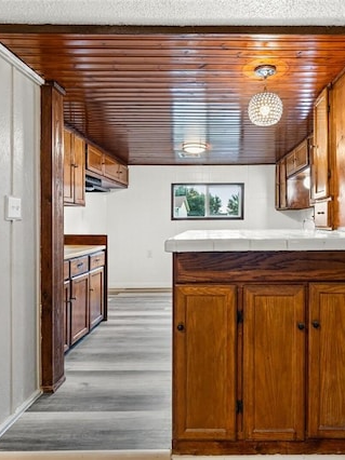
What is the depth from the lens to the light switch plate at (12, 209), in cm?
211.5
